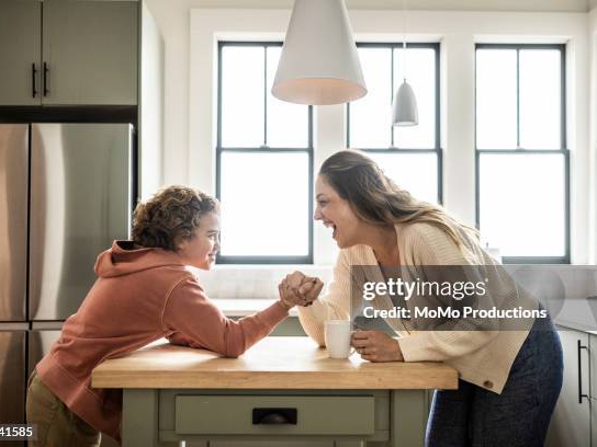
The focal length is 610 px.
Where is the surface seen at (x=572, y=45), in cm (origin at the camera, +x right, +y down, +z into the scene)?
(185, -121, 418)

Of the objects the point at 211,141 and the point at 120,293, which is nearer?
the point at 120,293

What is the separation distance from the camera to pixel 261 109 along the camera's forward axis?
165 inches

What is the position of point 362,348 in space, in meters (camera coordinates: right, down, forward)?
(0.16, 0.31, 1.52)

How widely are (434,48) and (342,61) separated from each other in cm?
269

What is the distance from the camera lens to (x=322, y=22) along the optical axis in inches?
70.6

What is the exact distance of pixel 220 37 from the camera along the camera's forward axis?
4.15 metres

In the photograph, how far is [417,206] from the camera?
5.59ft

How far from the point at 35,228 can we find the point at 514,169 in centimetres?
308

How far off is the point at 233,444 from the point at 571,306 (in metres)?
2.09

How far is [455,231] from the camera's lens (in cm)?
162

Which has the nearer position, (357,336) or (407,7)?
(357,336)

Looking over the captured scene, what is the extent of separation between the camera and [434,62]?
4.25 m

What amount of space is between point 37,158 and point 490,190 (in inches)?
114

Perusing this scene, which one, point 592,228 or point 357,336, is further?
point 592,228

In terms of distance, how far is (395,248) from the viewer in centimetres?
188

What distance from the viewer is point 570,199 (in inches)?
166

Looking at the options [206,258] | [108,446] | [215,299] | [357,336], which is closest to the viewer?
[357,336]

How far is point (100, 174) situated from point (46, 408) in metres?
1.84

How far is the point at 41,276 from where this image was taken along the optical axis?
3217 mm

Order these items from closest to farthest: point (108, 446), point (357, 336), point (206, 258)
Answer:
point (357, 336) < point (206, 258) < point (108, 446)

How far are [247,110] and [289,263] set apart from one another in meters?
1.09

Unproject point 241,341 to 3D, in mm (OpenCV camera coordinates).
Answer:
(-145, 303, 1570)
